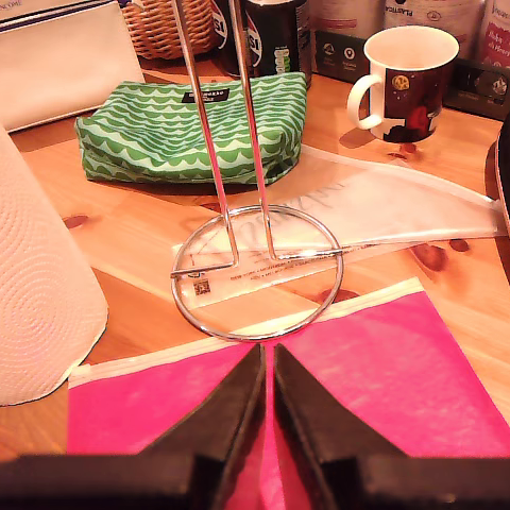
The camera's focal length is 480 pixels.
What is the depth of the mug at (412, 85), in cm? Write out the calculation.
Physical size ≈ 7.1 cm
Opposite edges: (370, 72), (443, 95)
Apparent size = sqrt((443 - 370)^2 + (95 - 72)^2) = 77 px
Depth = focal length * physical size / apparent size = 480 * 7.1 / 77 = 44.3 cm
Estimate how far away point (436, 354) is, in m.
0.316
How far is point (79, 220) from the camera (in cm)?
44.6
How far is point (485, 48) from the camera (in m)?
0.450
